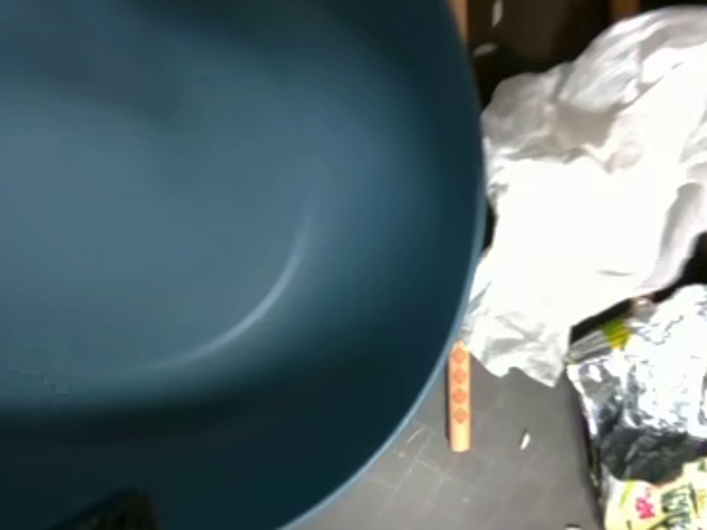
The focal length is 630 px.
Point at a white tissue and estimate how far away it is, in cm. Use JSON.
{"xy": [617, 144], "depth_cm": 17.6}
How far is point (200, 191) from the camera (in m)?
0.179
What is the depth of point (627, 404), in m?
0.210
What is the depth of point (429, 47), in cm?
14.5
